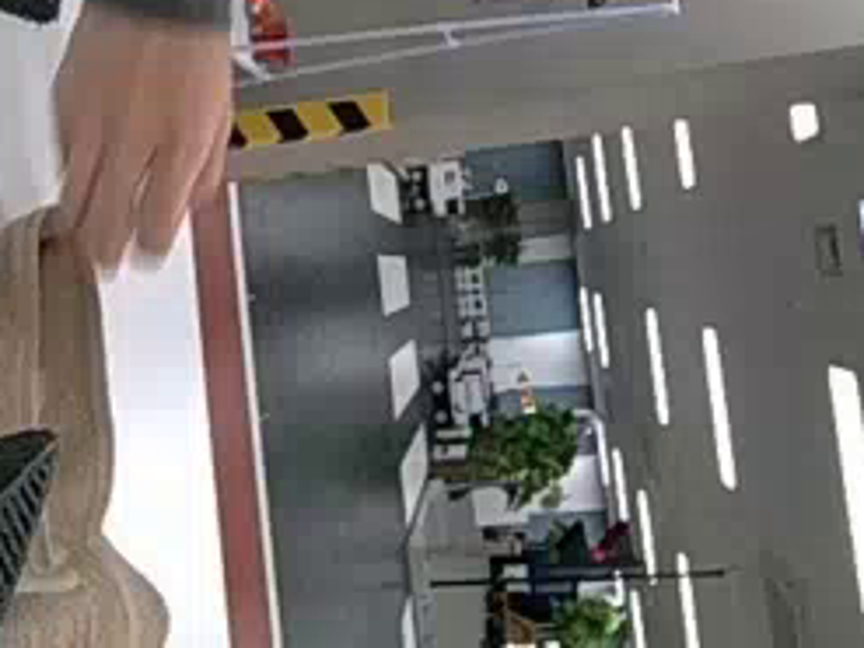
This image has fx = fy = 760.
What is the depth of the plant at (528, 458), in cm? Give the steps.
Physical size ≈ 121.2 cm
Endpoints: (474, 464), (575, 454)
Apparent size = sqrt((575 - 474)^2 + (464 - 454)^2) = 101 px
Depth = focal length * physical size / apparent size = 760 * 121.2 / 101 = 912.0 cm
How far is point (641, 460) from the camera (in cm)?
839.4
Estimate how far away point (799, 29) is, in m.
2.02
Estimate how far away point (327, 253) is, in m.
4.94
